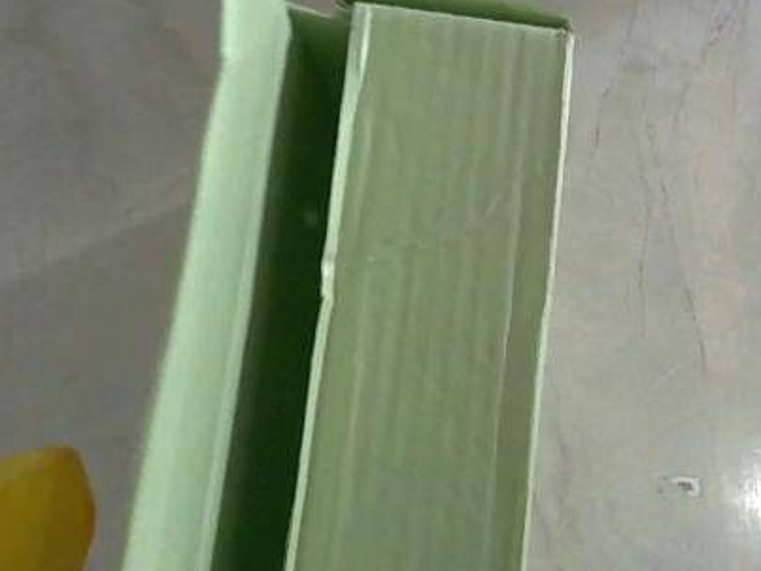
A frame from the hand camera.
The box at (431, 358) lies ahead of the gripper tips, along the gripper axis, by 1.0 inches.
